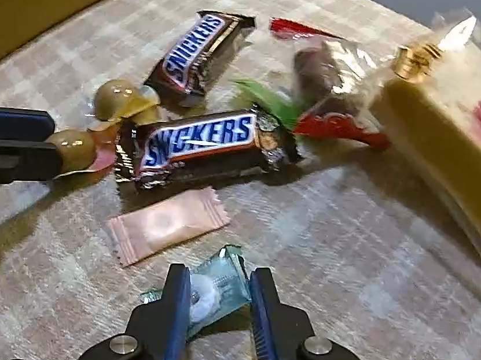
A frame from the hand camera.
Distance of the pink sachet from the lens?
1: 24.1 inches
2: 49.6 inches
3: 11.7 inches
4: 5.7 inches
4
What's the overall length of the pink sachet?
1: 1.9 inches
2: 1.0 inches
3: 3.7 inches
1
